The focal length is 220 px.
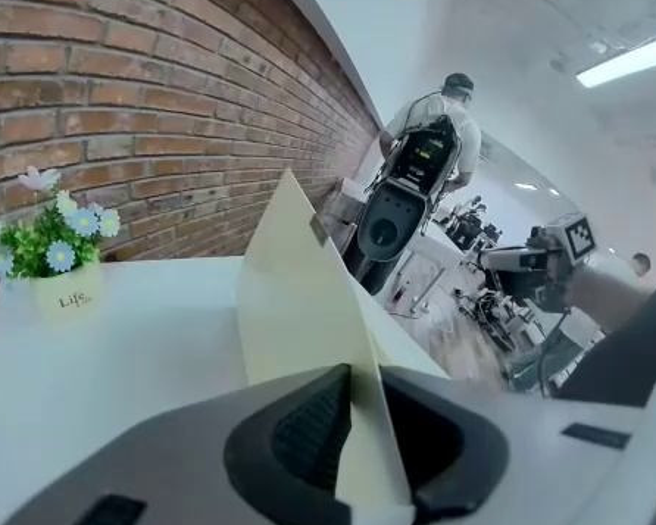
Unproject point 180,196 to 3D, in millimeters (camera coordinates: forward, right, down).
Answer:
(636, -478, -209)

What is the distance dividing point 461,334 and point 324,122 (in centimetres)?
238.5

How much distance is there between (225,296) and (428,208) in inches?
43.88

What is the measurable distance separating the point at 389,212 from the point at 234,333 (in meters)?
1.029

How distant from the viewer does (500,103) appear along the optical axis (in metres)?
2.007

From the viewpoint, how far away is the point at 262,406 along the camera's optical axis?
0.238ft

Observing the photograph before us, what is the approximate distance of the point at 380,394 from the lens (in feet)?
0.301

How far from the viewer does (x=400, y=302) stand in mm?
2203

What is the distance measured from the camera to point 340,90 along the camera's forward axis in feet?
3.754

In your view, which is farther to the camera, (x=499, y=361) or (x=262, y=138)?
(x=499, y=361)

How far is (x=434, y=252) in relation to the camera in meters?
1.715

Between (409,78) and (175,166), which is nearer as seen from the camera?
(175,166)

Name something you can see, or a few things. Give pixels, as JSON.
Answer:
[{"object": "cover", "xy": [302, 302]}]

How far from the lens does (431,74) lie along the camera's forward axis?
84.85 inches

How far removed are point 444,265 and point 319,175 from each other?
1.300m

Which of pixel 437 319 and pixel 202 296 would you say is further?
pixel 437 319

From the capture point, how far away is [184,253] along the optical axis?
0.795 metres

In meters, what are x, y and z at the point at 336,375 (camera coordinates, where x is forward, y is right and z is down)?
(0.098, 0.003, 0.054)
